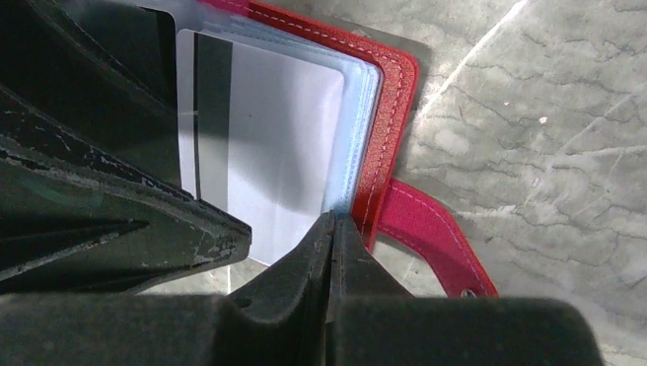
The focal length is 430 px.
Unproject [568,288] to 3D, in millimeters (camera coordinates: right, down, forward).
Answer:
(74, 32, 124)

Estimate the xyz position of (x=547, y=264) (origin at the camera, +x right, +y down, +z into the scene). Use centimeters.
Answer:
(6.7, 2.4, 12.4)

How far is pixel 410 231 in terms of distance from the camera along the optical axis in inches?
5.57

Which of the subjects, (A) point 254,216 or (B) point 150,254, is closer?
(B) point 150,254

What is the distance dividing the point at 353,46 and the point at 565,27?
0.056 metres

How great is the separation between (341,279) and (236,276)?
12.8 cm

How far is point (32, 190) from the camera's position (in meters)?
0.096

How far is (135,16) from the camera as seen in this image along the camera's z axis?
0.444 feet

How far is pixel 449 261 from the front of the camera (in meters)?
0.136

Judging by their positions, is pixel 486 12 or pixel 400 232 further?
pixel 400 232

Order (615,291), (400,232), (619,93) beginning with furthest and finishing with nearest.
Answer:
1. (400,232)
2. (615,291)
3. (619,93)

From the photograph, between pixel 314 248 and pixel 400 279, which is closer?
pixel 314 248

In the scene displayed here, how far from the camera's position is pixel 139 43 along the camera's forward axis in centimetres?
13.8

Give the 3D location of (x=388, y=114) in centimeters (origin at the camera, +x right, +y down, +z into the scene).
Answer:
(1.9, -2.0, 12.6)

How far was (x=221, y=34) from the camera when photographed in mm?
132

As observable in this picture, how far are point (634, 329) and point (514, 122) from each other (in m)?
0.071

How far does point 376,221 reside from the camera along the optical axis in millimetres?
144

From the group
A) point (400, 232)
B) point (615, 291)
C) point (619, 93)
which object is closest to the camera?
point (619, 93)

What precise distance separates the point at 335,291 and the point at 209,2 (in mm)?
103

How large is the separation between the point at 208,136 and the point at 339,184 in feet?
0.159

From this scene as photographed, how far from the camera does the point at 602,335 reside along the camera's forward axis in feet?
0.411

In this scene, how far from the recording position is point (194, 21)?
0.136 metres

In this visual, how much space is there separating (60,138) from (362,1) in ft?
0.271
